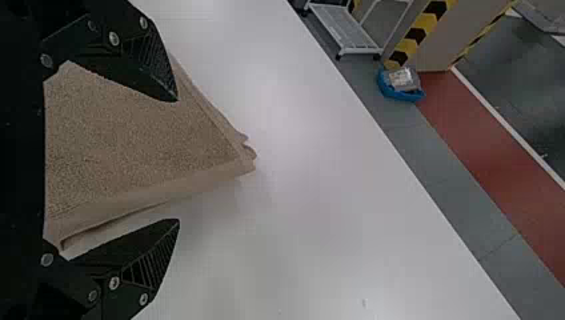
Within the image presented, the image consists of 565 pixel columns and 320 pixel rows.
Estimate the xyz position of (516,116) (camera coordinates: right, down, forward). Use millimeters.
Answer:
(2069, -379, 2583)

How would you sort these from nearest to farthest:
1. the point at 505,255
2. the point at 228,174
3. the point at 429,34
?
the point at 228,174, the point at 505,255, the point at 429,34

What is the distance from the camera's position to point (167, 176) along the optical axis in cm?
23.5

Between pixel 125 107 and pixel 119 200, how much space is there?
0.096 m

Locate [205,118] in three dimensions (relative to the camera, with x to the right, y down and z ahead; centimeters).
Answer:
(-8.0, -4.0, 28.6)

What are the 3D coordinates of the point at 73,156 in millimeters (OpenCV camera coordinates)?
(-163, -2, 220)

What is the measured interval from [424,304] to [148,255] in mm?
252

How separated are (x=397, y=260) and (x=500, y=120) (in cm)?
275.3

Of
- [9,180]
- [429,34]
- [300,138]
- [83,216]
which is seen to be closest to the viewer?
[9,180]

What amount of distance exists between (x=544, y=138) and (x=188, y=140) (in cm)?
327.0

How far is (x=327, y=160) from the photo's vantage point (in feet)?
1.093

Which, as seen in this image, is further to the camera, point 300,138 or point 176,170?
point 300,138

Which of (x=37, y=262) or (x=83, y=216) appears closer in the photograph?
(x=37, y=262)

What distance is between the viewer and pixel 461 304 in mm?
282

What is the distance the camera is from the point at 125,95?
10.66 inches

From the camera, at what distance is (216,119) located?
0.290 metres

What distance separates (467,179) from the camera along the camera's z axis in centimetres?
178.2

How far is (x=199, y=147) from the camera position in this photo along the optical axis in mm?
262

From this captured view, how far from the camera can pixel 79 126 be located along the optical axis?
0.236 m

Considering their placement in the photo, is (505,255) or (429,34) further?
(429,34)

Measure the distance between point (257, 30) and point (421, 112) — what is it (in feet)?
6.212

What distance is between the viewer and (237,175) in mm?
255

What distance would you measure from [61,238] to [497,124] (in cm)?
289.7
